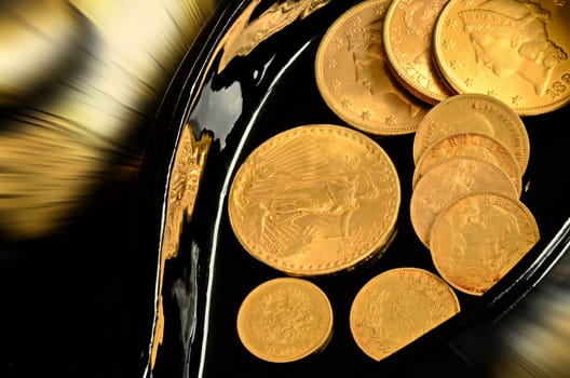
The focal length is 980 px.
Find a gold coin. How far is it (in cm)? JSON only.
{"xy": [314, 199], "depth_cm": 19.4}
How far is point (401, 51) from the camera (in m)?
0.202
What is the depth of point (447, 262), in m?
0.180
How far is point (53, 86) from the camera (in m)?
0.168
